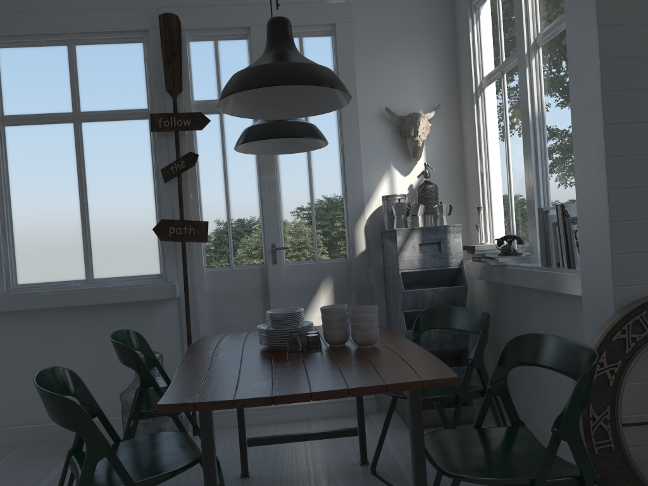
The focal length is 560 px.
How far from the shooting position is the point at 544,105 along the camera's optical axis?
355 centimetres

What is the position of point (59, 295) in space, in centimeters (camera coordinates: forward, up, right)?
(445, -33, -210)

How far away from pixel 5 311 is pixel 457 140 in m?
4.04

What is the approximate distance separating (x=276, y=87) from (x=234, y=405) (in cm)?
167

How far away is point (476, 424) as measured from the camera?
2.55 metres

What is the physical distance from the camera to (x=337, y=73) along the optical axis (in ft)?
15.7

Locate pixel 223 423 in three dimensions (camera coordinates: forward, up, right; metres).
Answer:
(4.57, -1.38, -0.82)

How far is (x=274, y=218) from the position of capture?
15.5 ft

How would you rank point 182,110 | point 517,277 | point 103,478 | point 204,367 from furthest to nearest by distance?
point 182,110 > point 517,277 > point 204,367 > point 103,478

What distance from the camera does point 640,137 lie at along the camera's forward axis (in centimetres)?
256

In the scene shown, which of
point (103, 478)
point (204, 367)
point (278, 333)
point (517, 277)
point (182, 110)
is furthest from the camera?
point (182, 110)

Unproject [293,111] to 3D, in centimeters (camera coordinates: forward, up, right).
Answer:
(300, 76, -16)

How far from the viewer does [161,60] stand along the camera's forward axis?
4.65m

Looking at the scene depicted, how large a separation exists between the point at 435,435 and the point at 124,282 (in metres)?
3.15

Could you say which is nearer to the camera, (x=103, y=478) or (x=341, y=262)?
(x=103, y=478)

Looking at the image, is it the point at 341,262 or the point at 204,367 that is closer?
the point at 204,367

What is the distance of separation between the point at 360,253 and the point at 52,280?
2.58 metres

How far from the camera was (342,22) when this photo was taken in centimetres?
477

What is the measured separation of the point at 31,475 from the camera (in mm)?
3854

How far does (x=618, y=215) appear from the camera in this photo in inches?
101

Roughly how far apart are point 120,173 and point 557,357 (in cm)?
373

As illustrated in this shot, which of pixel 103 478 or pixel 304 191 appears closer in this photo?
pixel 103 478

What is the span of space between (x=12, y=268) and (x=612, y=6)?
4566 millimetres
